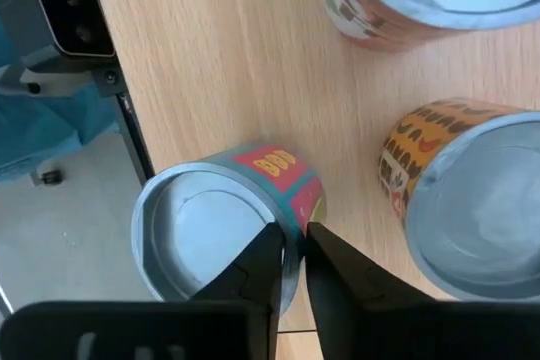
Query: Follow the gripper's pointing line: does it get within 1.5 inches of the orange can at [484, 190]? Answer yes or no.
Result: no
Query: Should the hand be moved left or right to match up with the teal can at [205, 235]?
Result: I'm going with left.
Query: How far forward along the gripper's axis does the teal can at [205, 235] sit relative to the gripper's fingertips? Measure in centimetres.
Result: 1.5 centimetres forward.
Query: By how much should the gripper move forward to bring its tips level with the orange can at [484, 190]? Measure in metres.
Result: Approx. 0.006 metres.
